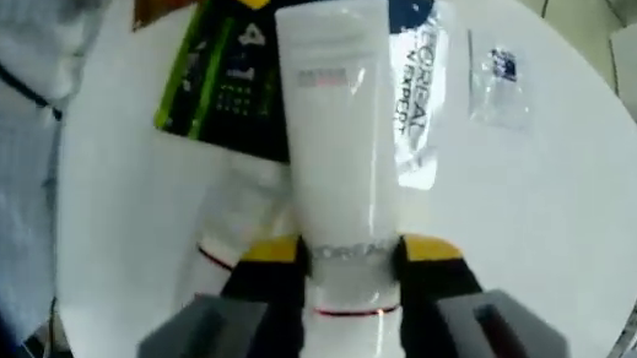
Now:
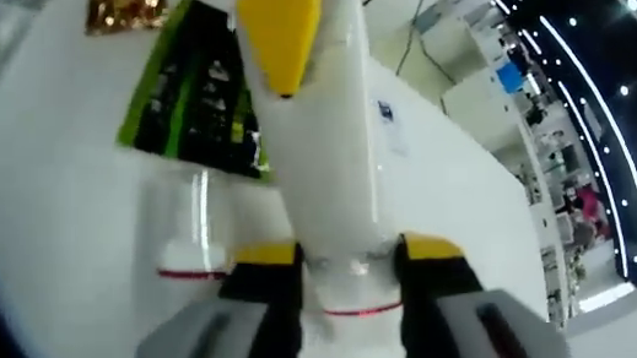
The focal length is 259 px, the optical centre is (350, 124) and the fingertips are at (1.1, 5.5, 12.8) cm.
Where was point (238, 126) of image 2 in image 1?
[267, 98]
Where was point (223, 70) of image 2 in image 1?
[259, 33]
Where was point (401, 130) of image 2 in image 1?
[526, 92]
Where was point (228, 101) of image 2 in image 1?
[258, 69]
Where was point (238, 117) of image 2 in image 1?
[269, 86]
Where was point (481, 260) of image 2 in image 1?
[574, 266]
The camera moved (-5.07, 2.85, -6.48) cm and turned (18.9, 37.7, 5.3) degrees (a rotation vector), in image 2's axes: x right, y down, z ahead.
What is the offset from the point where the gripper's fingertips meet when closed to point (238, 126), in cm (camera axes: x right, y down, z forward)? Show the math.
Same point in image 1: (267, 98)
Lens distortion: small
Without the rotation = (267, 98) rotated by (-18.9, -37.7, -5.3) degrees = (-38, 228)
Shift in x = -38 − 238 = -276 px
Pixels from centre = -38 − 350 = -388 px
Depth = (focal length × move right − pixels from centre × move ahead) ÷ shift = (259 × (-5.07) − (-388) × (-6.48)) ÷ (-276) = (-1313.13 − 2514.24) ÷ (-276) = -3827.37 ÷ (-276) = 13.9 cm
Right of the camera ≈ -6.4 cm
Down from the camera ≈ 0.1 cm
From the fingertips = (right, down, depth) − fingertips = (-6.4, 0.1, 13.9) − (1.1, 5.5, 12.8) = (-7.5, -5.4, 1.1) cm
Would the fingertips close on that exact spot? no
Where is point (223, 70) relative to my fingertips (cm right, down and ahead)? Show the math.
Same point in image 1: (259, 33)
Lens distortion: large, but it mostly cancels out here
Without the rotation = (259, 33) rotated by (-18.9, -37.7, -5.3) degrees = (-37, 120)
Shift in x = -37 − 223 = -260 px
Pixels from centre = -37 − 350 = -387 px
Depth = (focal length × move right − pixels from centre × move ahead) ÷ shift = (259 × (-5.07) − (-387) × (-6.48)) ÷ (-260) = (-1313.13 − 2507.76) ÷ (-260) = -3820.89 ÷ (-260) = 14.7 cm
Right of the camera ≈ -8.0 cm
Down from the camera ≈ -3.4 cm
From the fingertips = (right, down, depth) − fingertips = (-8.0, -3.4, 14.7) − (1.1, 5.5, 12.8) = (-9.1, -8.9, 1.9) cm
Would the fingertips close on that exact spot? no
